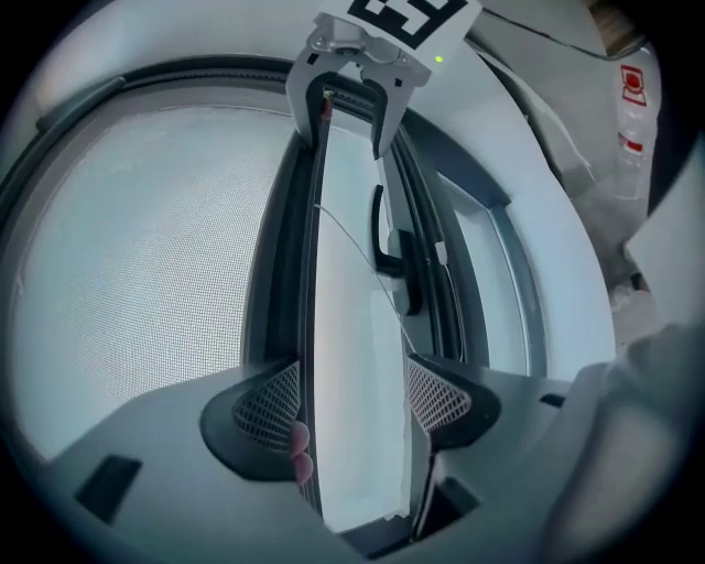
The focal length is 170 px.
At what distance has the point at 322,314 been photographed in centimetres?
17.3

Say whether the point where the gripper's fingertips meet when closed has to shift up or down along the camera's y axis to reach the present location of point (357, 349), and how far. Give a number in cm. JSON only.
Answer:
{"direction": "down", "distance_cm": 2.5}

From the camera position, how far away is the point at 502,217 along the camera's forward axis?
579 mm

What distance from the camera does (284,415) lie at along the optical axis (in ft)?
0.213

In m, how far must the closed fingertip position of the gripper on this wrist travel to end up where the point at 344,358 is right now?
0.069

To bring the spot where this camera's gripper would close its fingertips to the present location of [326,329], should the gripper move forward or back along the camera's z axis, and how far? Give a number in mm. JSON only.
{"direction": "forward", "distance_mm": 61}

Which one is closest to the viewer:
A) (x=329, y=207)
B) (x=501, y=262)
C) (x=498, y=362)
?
(x=329, y=207)

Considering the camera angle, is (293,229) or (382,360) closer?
(293,229)

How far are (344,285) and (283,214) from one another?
111mm

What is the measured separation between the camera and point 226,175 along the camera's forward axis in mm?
176

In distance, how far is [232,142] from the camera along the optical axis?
0.195 meters

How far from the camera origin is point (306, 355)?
92mm

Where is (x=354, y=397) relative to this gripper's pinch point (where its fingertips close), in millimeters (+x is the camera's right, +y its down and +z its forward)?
(-6, 75, 49)

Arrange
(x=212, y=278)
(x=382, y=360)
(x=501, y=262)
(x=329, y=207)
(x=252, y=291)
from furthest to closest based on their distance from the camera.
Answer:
1. (x=501, y=262)
2. (x=329, y=207)
3. (x=382, y=360)
4. (x=212, y=278)
5. (x=252, y=291)

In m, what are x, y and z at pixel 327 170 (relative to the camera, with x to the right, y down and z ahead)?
(-0.041, -0.185, 0.249)

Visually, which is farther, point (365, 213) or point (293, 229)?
point (365, 213)

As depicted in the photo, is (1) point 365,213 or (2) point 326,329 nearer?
(2) point 326,329

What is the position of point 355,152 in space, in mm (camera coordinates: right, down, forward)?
(7, -270, 302)

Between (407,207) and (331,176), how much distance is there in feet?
0.485

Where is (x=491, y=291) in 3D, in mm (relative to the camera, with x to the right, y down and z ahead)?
(460, 39, 453)

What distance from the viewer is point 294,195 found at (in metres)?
0.110

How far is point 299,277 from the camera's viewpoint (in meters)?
0.101

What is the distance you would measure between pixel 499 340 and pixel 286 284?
0.612 metres

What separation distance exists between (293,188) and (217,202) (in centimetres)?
13.8

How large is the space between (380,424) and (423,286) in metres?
0.168

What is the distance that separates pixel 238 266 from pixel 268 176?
5.58 inches

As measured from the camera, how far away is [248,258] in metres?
0.161
